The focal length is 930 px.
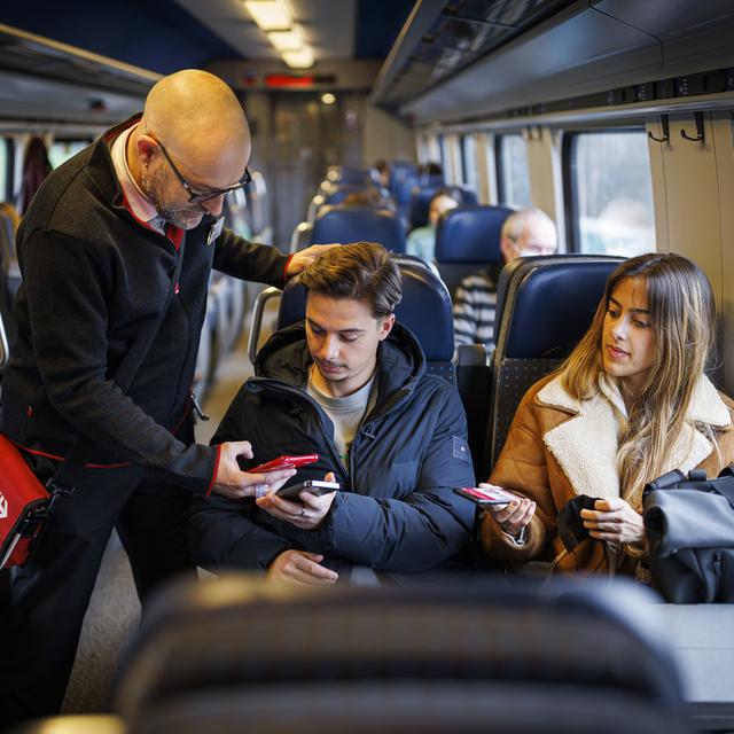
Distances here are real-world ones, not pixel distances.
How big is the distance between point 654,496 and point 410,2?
852 cm

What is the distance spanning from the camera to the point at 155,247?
213 centimetres

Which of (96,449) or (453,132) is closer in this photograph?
(96,449)

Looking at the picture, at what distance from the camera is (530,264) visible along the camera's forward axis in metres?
2.89

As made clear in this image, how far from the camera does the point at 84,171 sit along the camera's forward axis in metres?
2.07

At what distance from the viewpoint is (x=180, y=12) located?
32.0 feet

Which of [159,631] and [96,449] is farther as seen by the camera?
[96,449]

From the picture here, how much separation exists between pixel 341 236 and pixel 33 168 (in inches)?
151

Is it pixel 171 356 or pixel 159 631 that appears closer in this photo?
pixel 159 631

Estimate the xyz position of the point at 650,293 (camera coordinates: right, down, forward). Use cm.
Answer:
(74, -19, 241)

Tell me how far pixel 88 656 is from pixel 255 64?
16258 millimetres

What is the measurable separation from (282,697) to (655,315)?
199 cm

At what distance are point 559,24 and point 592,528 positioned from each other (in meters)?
2.79

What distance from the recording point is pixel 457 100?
984 centimetres

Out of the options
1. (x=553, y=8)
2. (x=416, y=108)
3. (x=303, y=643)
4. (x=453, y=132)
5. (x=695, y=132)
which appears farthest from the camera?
(x=416, y=108)

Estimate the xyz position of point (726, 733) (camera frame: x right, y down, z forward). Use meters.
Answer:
(0.57, 0.58, 1.48)

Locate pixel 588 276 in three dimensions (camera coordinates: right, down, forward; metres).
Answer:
(0.68, -0.28, 2.85)

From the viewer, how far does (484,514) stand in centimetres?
251

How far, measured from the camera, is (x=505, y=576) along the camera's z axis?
2547mm

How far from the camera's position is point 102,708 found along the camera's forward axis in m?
2.99

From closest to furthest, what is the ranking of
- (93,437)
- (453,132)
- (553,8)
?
1. (93,437)
2. (553,8)
3. (453,132)

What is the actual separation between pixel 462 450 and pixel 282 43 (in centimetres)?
1177

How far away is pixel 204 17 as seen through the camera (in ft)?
33.2
